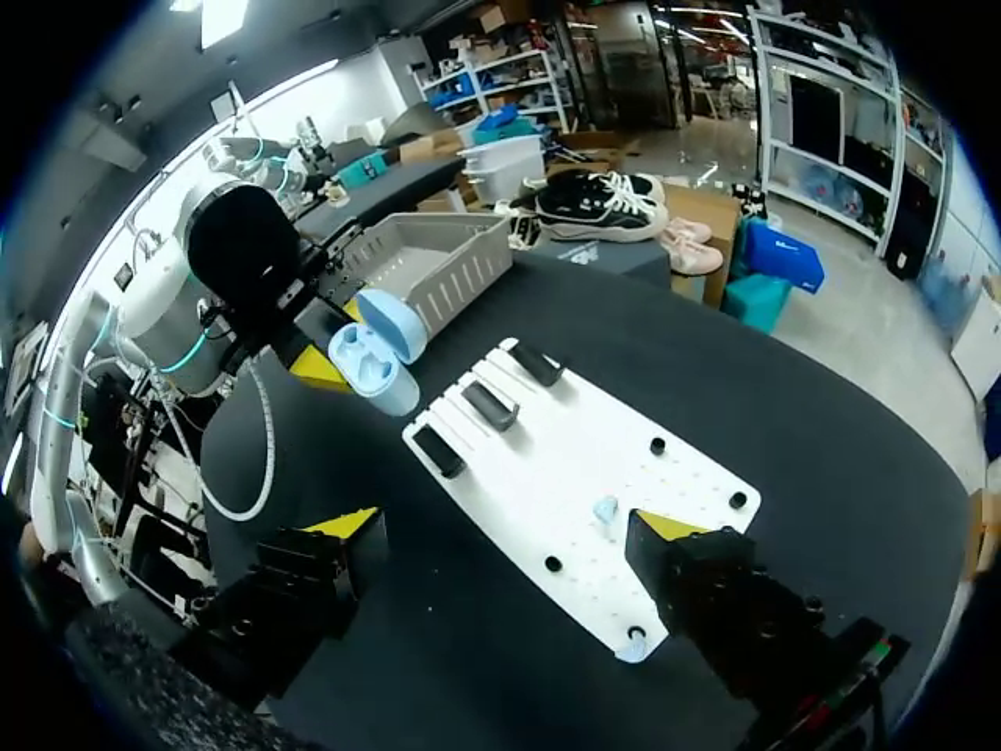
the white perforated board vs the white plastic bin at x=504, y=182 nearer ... white perforated board
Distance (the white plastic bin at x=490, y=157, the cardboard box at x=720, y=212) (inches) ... 44.3
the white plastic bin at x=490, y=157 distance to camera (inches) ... 53.4
